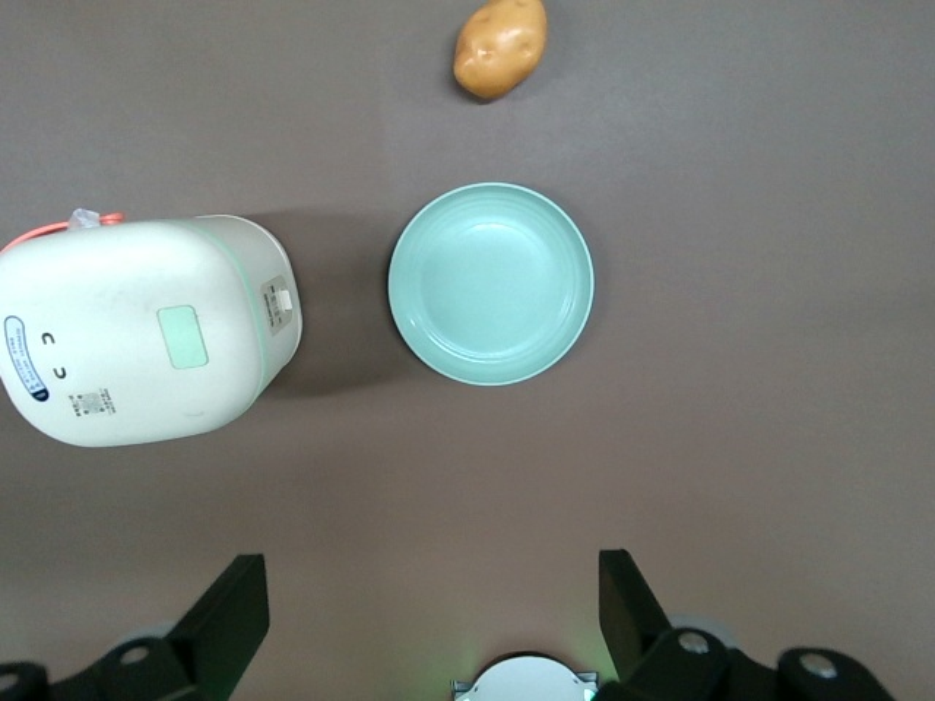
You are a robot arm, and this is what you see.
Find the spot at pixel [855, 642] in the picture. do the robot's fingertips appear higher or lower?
Higher.
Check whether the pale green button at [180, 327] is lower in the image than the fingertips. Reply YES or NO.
NO.
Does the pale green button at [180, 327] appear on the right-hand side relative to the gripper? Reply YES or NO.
NO.
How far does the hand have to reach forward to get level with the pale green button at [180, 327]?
24.1 centimetres.
